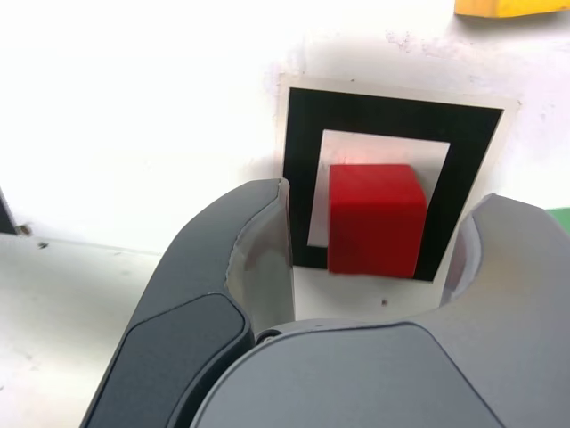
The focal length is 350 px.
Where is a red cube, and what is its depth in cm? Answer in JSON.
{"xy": [377, 201], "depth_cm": 14.7}
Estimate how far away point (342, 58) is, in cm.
15.1
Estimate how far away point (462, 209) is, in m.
0.18
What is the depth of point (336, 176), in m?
0.17
